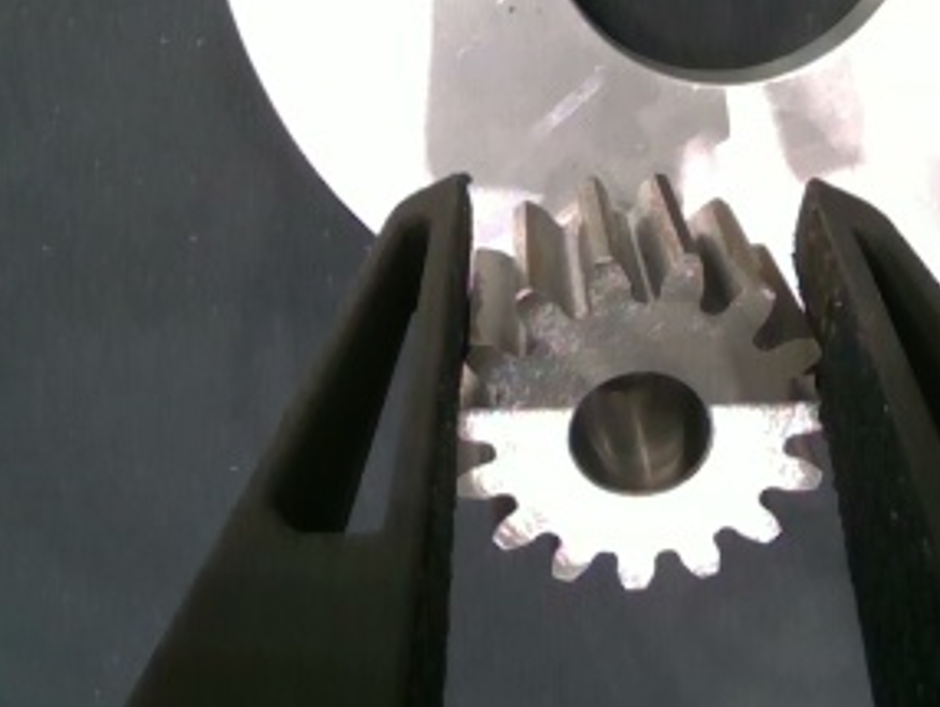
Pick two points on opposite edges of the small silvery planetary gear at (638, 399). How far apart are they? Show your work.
Real span ~ 4.3 cm
Edges: (633, 209), (643, 584)
Apparent span = sqrt((643 - 633)**2 + (584 - 209)**2) = 375 px
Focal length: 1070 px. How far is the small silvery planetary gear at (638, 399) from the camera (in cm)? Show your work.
Distance = focal length * real span / apparent span = 1070 * 4.3 / 375 = 12.3 cm
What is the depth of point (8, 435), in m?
0.176
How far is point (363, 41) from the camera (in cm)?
14.5
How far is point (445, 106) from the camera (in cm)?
14.9
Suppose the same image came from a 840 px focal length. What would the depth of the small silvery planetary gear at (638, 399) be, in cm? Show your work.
Distance = focal length * real span / apparent span = 840 * 4.3 / 375 = 9.6 cm
